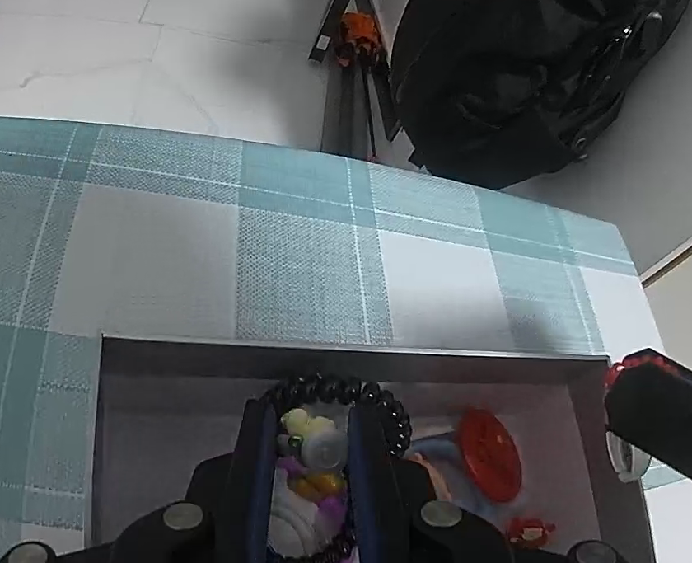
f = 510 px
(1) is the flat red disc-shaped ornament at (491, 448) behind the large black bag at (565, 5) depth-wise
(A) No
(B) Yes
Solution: A
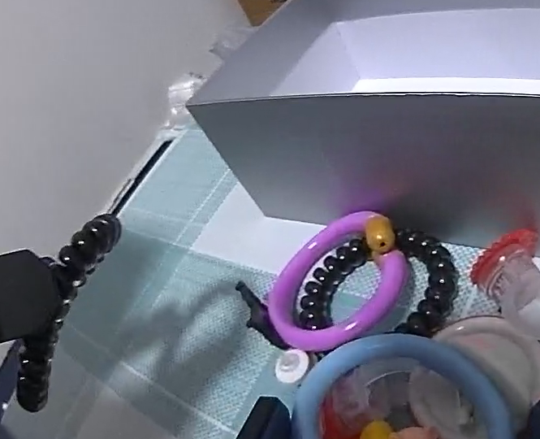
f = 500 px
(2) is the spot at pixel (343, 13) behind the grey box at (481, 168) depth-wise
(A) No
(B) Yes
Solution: B
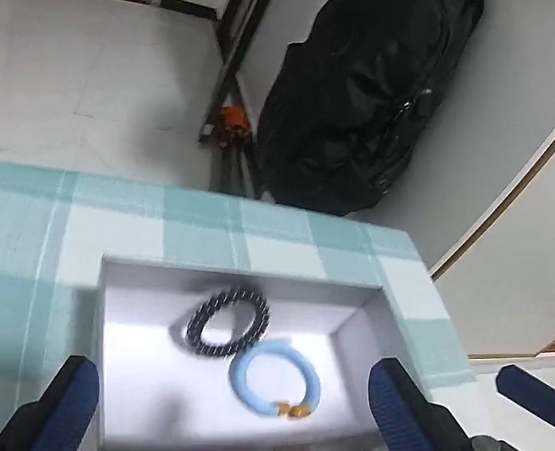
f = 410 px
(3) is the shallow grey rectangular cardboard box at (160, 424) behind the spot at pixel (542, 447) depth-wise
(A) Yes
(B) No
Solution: B
